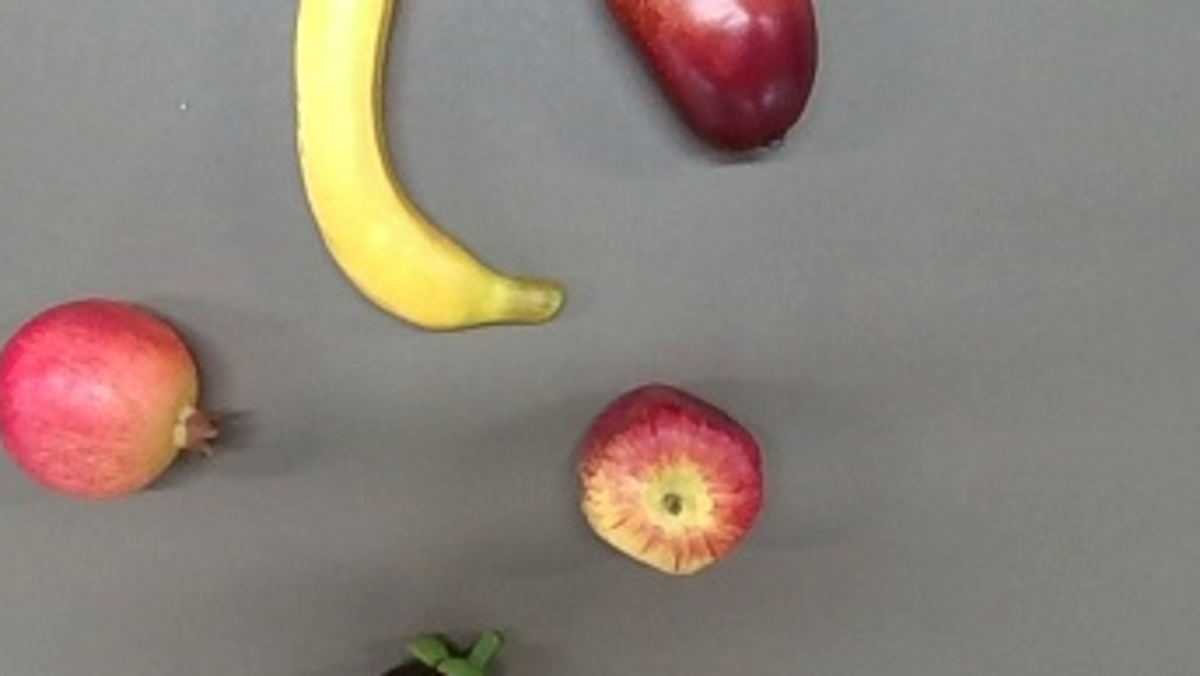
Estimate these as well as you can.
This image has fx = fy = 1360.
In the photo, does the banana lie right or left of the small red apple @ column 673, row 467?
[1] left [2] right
[1]
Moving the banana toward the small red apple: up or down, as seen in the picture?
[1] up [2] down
[2]
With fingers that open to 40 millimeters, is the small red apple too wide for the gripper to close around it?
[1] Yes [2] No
[1]
